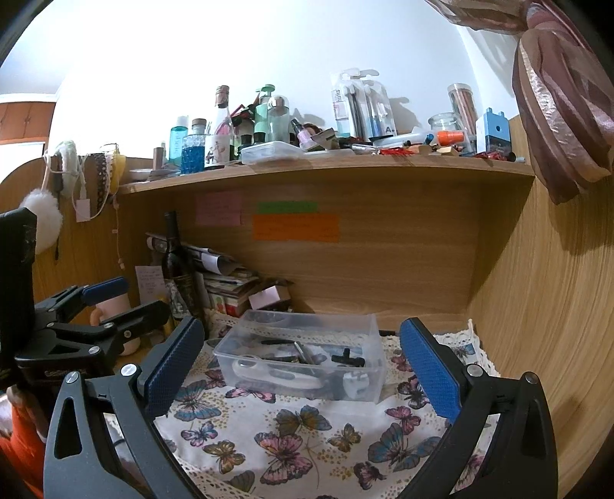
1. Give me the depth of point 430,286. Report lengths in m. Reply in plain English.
Along the camera's viewing axis, point 430,286 is 0.462 metres out.
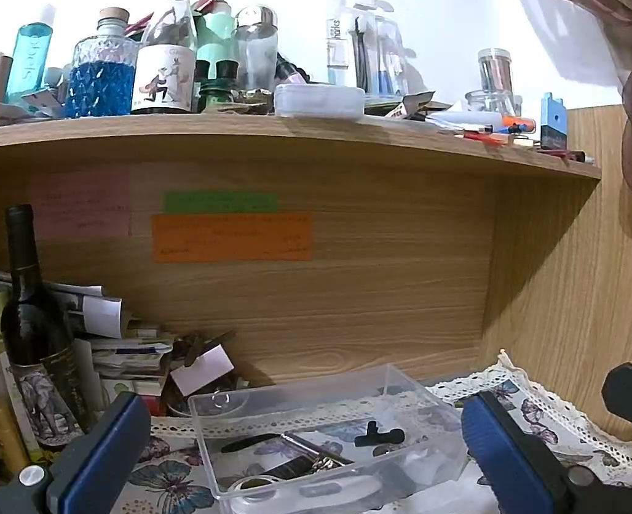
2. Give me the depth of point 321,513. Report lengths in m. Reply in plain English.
Along the camera's viewing axis, point 321,513 is 0.271 metres out.
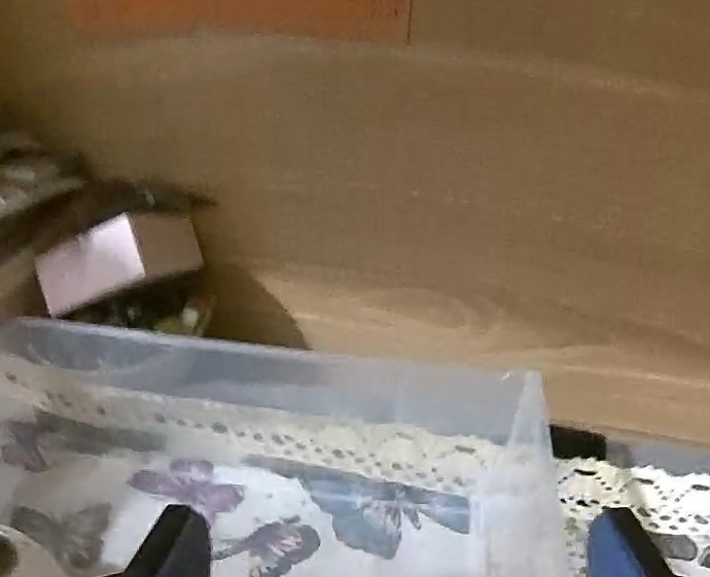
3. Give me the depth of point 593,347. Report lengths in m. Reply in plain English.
Along the camera's viewing axis, point 593,347 is 0.344 metres out.
